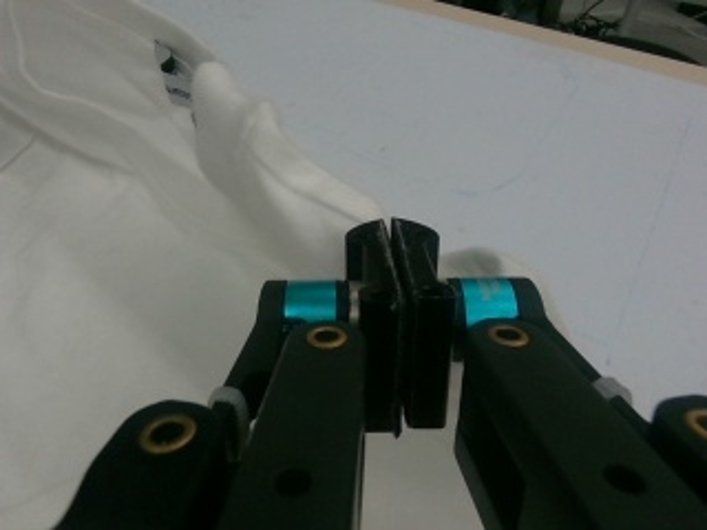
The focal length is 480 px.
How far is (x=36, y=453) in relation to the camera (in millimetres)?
162

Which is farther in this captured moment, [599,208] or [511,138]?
[511,138]

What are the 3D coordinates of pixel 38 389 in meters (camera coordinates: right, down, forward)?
(-0.119, 0.047, 0.177)

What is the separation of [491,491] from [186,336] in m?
0.151

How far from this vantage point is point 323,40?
1.238 ft

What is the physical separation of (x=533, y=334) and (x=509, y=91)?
291 mm

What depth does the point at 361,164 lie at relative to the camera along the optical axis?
270 millimetres

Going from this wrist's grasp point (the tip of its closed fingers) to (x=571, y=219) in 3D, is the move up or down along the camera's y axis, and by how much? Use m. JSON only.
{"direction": "up", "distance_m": 0.029}

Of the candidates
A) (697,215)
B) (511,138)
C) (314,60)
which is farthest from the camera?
(314,60)

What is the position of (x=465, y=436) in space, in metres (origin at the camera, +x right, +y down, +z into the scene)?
(0.018, 0.028, 0.079)

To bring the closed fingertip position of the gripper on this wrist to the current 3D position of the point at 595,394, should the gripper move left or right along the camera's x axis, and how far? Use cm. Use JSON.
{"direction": "right", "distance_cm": 2.5}

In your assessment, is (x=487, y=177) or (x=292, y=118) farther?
(x=292, y=118)

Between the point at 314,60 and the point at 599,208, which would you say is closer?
the point at 599,208

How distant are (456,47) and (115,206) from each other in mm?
272

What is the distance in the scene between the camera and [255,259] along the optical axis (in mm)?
221

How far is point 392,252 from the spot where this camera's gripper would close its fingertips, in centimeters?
1.3

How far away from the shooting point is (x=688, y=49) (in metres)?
1.747

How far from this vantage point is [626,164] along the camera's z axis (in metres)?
0.273

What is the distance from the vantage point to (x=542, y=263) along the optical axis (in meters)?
0.222

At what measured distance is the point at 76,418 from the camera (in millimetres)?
170

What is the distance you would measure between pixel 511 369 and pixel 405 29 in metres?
0.383

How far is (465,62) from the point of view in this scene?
0.351 m

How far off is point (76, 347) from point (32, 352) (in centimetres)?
1.7

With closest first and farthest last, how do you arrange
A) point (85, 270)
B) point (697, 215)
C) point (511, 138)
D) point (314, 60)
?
point (85, 270), point (697, 215), point (511, 138), point (314, 60)

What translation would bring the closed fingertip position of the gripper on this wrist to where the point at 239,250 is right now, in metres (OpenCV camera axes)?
(-0.059, -0.013, 0.112)

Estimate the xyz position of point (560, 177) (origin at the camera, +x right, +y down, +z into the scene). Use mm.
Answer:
(112, -48, 264)

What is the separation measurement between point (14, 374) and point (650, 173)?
32.3 centimetres
